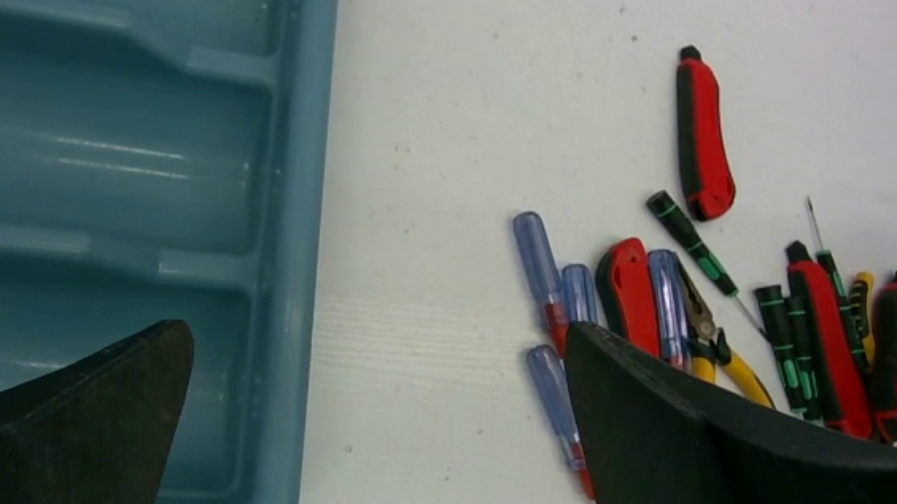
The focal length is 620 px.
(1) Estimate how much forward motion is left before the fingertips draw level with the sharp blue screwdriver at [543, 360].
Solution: 5 in
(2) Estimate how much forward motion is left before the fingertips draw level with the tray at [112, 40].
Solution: 8 in
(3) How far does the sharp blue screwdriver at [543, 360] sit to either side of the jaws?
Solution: Right 4 in
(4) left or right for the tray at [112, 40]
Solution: Left
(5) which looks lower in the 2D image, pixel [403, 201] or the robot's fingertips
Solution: The robot's fingertips
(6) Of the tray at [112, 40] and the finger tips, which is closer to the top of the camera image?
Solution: The tray at [112, 40]
